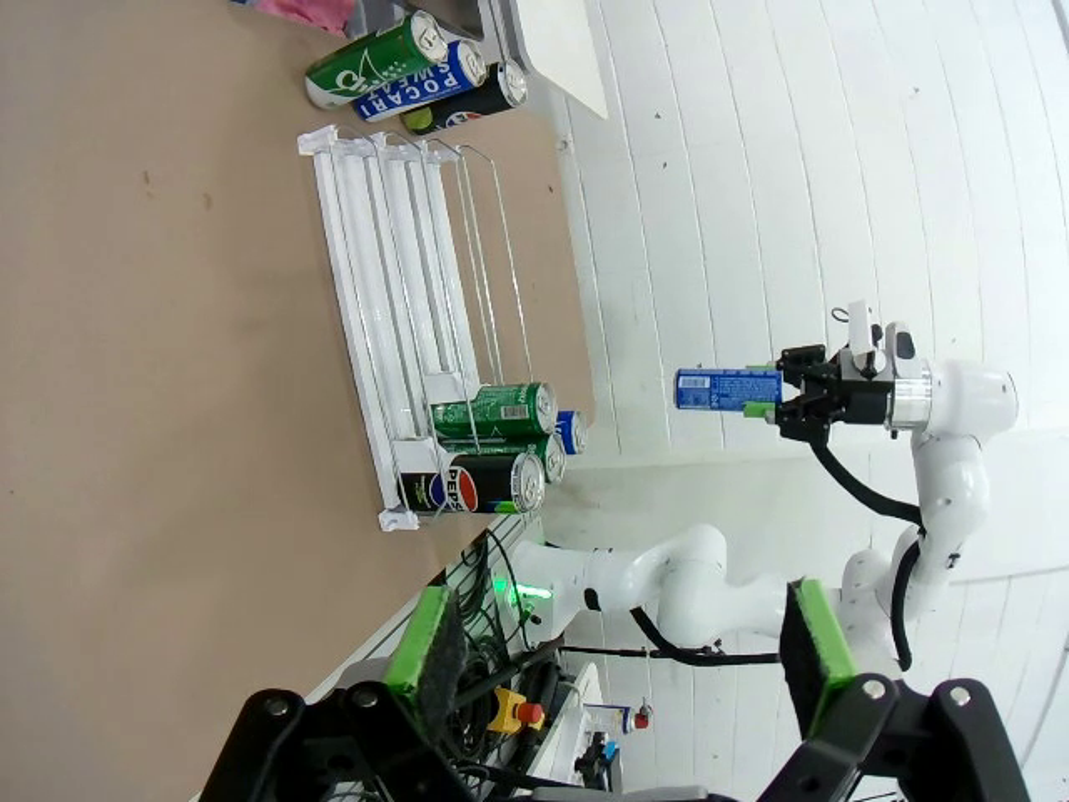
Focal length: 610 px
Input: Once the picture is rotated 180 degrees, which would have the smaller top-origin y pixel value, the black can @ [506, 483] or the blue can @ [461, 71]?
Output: the black can
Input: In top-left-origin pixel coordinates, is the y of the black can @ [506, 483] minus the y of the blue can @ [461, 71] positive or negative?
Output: positive
